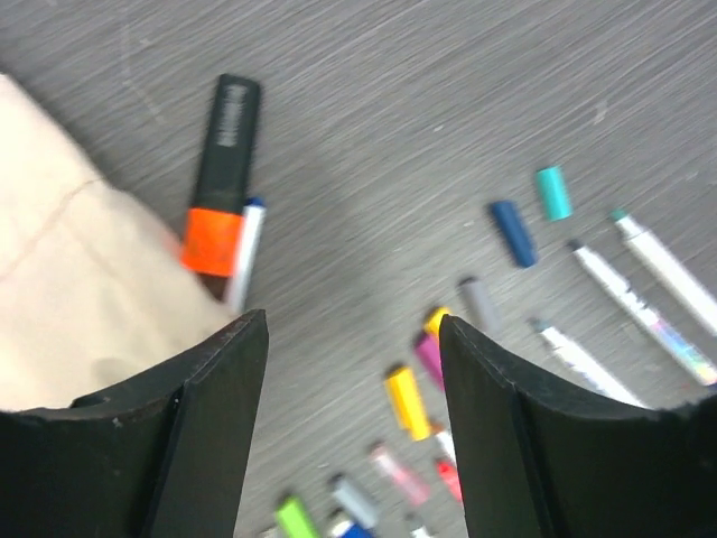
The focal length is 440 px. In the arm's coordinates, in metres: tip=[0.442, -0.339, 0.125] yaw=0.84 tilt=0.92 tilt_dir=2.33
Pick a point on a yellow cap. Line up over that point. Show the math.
Yellow cap: pixel (401, 387)
Where the gripper would land: (333, 305)
Error right in the picture ~ 0.038 m
Error up in the picture ~ -0.044 m
Picture right, in the arm's axes = (cos(yaw), sin(yaw)) = (cos(0.84), sin(0.84)) = (0.667, 0.745)
Picture up, in the arm's axes = (-sin(yaw), cos(yaw)) = (-0.745, 0.667)
Move = error right * picture right + error up * picture up = 0.038 * (0.667, 0.745) + (-0.044) * (-0.745, 0.667) = (0.058, -0.001) m
New position = tip + move = (0.442, -0.339) + (0.058, -0.001) = (0.500, -0.340) m
Distance to move = sqrt(0.058**2 + (-0.001)**2) = 0.058 m
Lined up before moving (within 0.02 m)? 0.058 >= 0.02, so no
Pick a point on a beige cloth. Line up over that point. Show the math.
Beige cloth: pixel (101, 303)
Where the gripper would land: (333, 305)
Error right in the picture ~ -0.102 m
Error up in the picture ~ 0.003 m
Picture right, in the arm's axes = (cos(yaw), sin(yaw)) = (cos(0.84), sin(0.84)) = (0.667, 0.745)
Picture up, in the arm's axes = (-sin(yaw), cos(yaw)) = (-0.745, 0.667)
Move = error right * picture right + error up * picture up = -0.102 * (0.667, 0.745) + 0.003 * (-0.745, 0.667) = (-0.070, -0.074) m
New position = tip + move = (0.442, -0.339) + (-0.070, -0.074) = (0.372, -0.413) m
Distance to move = sqrt((-0.070)**2 + (-0.074)**2) = 0.102 m
Lined up before moving (within 0.02 m)? 0.102 >= 0.02, so no
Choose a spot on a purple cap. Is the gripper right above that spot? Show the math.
Purple cap: pixel (427, 348)
Where the gripper would land: (333, 305)
Error right in the picture ~ 0.053 m
Error up in the picture ~ -0.023 m
Picture right, in the arm's axes = (cos(yaw), sin(yaw)) = (cos(0.84), sin(0.84)) = (0.667, 0.745)
Picture up, in the arm's axes = (-sin(yaw), cos(yaw)) = (-0.745, 0.667)
Move = error right * picture right + error up * picture up = 0.053 * (0.667, 0.745) + (-0.023) * (-0.745, 0.667) = (0.052, 0.024) m
New position = tip + move = (0.442, -0.339) + (0.052, 0.024) = (0.494, -0.315) m
Distance to move = sqrt(0.052**2 + 0.024**2) = 0.057 m
Lined up (within 0.02 m)? 0.057 >= 0.02, so no
